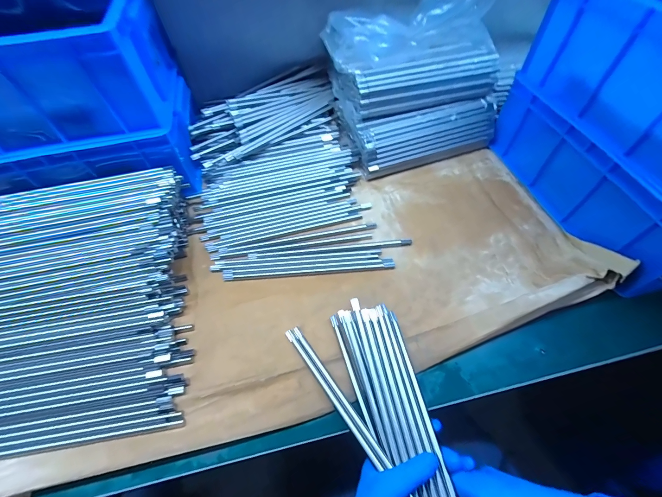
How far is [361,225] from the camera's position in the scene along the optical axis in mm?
455

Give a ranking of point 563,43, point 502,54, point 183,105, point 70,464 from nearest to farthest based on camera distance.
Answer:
point 70,464
point 563,43
point 183,105
point 502,54

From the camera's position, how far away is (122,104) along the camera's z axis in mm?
371

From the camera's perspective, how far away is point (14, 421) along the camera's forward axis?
0.315m

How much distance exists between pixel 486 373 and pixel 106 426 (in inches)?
16.32

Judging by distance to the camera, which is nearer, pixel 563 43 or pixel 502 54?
pixel 563 43

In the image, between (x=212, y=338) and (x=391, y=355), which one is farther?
(x=212, y=338)

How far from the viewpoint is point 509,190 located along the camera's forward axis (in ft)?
1.602

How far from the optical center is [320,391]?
1.075 ft

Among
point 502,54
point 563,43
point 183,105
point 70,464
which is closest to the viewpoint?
point 70,464

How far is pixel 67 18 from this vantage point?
476 millimetres

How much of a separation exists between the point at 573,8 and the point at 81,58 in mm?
575

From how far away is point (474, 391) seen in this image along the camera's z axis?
1.078 ft

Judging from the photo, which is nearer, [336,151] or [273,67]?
[336,151]

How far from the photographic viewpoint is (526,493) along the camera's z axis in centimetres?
24.6

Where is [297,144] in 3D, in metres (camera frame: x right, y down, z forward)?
(-0.062, -0.192, 0.549)

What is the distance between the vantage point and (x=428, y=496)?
0.267m

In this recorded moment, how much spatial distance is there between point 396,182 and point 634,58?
0.987ft

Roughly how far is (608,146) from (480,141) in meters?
0.208

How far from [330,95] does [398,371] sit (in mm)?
504

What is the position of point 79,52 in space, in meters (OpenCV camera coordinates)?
(-0.270, -0.211, 0.321)

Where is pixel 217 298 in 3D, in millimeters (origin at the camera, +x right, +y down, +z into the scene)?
(-152, 67, 400)

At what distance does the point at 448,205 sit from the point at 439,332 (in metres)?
0.207
